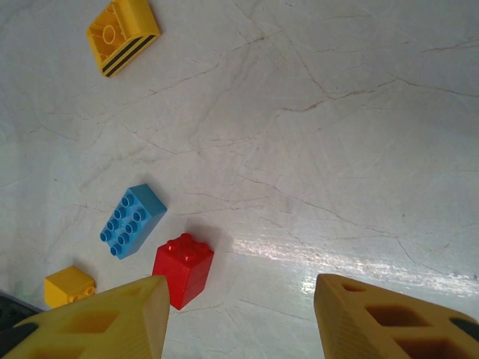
**Question:** Could a parallel gripper set to 3 inches close around the blue lego at pixel (140, 209)? True or false?
**Answer:** true

**Question:** What's the span of the blue lego at pixel (140, 209) along its longest direction? (in inches)
**Answer:** approximately 2.5 inches

